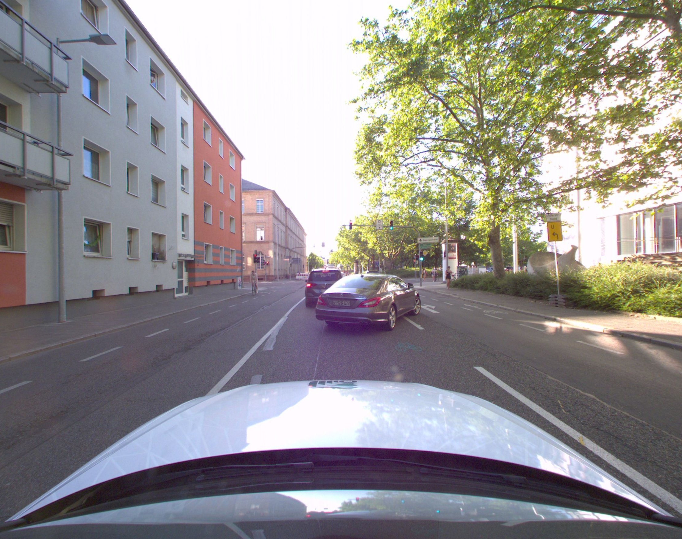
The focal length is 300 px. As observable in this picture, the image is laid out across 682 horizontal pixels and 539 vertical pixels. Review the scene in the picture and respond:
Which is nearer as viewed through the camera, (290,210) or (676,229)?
(676,229)

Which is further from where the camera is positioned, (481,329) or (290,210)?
(290,210)

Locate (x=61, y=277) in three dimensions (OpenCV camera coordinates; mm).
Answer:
(-8574, 225, 8646)

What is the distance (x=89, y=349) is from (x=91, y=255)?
620 centimetres

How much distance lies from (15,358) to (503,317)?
1220 cm

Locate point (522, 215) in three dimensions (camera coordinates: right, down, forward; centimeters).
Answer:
(1116, -333, 1883)

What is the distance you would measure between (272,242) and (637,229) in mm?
38537

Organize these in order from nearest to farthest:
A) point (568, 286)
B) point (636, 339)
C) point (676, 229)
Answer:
1. point (636, 339)
2. point (568, 286)
3. point (676, 229)

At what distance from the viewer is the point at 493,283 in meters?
16.8

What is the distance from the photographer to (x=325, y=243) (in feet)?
158

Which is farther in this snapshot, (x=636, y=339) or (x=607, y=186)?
(x=607, y=186)

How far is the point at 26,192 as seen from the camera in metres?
7.85

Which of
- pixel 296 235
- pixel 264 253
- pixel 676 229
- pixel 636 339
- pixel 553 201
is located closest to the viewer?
pixel 636 339

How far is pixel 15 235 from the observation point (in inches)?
307

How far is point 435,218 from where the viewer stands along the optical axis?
4950cm

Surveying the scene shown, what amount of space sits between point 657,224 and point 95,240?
111ft

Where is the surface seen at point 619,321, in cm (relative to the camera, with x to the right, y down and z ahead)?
(737, 135, 820)

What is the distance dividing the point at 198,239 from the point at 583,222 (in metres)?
26.7

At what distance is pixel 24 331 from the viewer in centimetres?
751

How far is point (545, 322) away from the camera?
8810mm

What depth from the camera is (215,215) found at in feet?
69.8

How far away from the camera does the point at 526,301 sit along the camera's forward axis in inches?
508

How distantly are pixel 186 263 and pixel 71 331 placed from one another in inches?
421
